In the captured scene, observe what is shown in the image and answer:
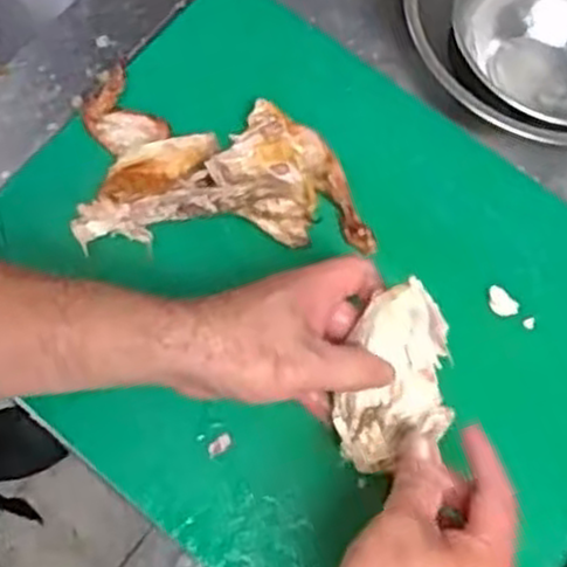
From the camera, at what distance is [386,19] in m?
0.75

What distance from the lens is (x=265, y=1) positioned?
0.71m

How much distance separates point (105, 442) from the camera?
1.997ft

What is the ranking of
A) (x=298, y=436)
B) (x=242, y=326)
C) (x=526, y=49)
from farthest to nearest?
(x=526, y=49)
(x=298, y=436)
(x=242, y=326)

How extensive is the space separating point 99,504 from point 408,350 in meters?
1.00

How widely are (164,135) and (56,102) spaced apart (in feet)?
0.42

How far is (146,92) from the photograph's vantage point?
0.71m

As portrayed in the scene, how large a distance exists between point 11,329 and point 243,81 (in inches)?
13.94

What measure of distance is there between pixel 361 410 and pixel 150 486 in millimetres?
162

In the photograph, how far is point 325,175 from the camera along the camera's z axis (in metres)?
0.65

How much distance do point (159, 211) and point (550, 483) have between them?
1.105 ft

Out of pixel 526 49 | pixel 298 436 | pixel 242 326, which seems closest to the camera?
pixel 242 326

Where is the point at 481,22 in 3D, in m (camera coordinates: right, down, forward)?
(0.169, -0.224, 0.727)

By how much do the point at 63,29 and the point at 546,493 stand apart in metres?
0.54

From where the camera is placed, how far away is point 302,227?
0.64 metres

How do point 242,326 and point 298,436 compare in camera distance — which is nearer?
point 242,326

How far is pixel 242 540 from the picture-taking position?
1.951ft

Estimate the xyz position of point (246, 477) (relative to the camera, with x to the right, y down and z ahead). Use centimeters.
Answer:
(-2.7, 13.0, 60.2)

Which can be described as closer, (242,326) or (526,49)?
(242,326)

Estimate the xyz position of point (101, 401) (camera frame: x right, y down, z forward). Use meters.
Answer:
(-0.130, 0.082, 0.611)

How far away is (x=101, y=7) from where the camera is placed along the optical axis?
738mm

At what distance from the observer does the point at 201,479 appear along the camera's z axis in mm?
601
